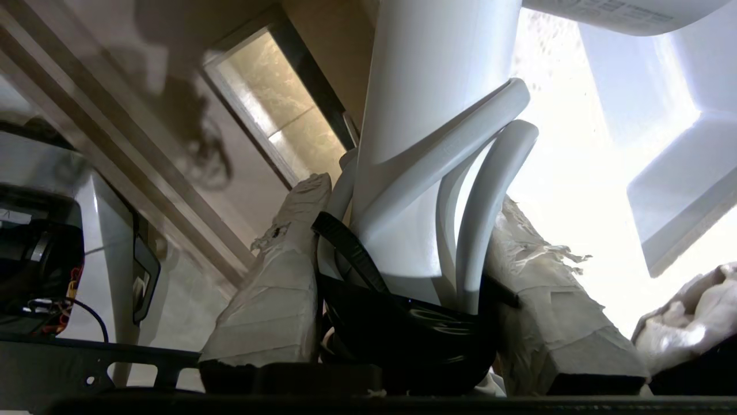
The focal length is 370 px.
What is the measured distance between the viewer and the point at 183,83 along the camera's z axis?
0.670 m

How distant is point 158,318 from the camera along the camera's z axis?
1.030m

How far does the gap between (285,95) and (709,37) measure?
2.163ft

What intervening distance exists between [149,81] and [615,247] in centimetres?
73.0

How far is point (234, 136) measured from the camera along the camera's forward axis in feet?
2.380

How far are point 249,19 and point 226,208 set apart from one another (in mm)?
358

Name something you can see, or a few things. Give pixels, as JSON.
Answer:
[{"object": "black tie", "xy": [345, 241]}, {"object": "hair dryer", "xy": [438, 75]}]

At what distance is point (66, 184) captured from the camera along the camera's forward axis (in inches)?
26.18

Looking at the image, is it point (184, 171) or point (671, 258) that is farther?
point (184, 171)

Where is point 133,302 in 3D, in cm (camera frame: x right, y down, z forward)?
(-50.5, 20.1, 80.6)

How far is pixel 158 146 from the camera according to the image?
687mm

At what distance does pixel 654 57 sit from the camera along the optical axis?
0.483 m

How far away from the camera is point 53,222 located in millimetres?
676

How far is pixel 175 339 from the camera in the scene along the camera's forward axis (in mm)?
1065

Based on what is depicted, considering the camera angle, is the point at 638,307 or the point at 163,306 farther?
the point at 163,306

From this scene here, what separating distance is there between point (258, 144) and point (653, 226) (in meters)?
0.648

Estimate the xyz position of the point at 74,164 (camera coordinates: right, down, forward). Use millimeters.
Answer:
(-520, -79, 664)

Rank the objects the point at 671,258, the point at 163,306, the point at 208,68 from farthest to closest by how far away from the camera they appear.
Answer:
the point at 163,306, the point at 208,68, the point at 671,258
